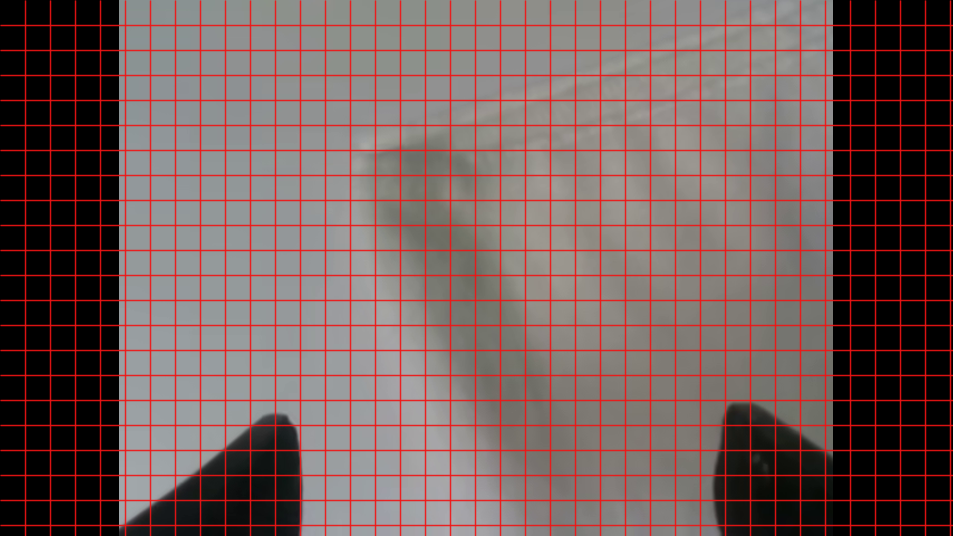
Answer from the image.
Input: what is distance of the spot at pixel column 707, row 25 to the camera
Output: 9.7 inches
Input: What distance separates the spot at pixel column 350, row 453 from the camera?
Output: 9.0 inches
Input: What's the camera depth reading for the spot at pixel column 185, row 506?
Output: 3.5 inches
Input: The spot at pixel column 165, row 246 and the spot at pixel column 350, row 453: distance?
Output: 4.2 inches
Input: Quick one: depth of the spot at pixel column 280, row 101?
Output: 10.4 inches
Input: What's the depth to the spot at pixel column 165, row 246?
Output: 10.0 inches
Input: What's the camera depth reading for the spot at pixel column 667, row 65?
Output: 9.5 inches
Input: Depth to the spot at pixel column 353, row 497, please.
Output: 8.9 inches
